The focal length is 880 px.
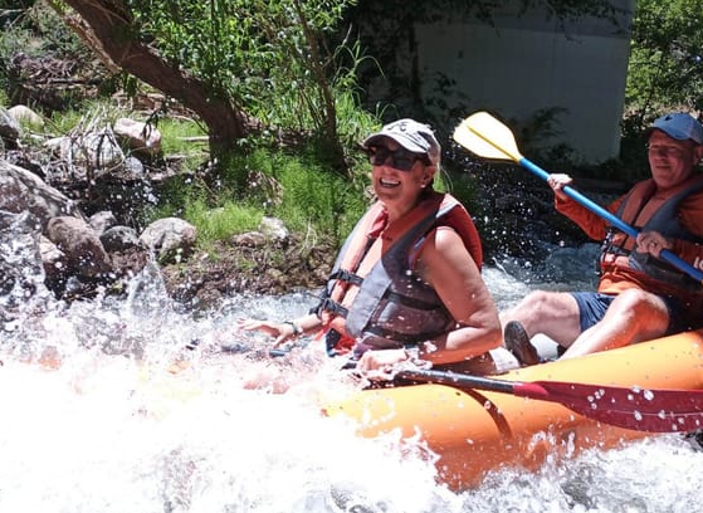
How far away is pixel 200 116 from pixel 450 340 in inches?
157

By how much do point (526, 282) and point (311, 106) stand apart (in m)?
1.88

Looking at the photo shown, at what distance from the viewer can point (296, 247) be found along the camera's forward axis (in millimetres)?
5330

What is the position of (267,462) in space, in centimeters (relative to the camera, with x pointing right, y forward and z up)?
(-23, 244, -57)

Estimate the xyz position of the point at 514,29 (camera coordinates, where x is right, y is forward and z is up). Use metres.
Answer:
(1.93, 10.26, 2.67)

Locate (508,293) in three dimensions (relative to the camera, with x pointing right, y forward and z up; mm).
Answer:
(993, 5498, -234)

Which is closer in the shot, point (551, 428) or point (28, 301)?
point (551, 428)

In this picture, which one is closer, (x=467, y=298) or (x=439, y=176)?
(x=467, y=298)

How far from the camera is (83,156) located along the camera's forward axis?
229 inches

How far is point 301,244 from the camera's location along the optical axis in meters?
5.35

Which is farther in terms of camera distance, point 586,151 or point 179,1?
point 586,151

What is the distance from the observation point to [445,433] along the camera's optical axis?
238 cm

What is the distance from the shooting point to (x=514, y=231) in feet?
21.5

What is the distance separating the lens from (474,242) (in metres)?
2.49

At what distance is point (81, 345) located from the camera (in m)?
2.99

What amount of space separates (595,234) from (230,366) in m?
1.88

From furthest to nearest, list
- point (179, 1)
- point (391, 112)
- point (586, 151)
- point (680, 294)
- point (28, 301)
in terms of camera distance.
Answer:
point (586, 151) → point (391, 112) → point (179, 1) → point (28, 301) → point (680, 294)

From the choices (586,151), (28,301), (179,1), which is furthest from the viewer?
(586,151)

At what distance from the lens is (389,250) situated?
247 centimetres

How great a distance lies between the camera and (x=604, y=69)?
1057 centimetres

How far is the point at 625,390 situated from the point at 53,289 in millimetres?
3000

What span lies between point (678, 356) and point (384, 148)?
1313 mm

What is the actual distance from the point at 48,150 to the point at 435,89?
16.7ft
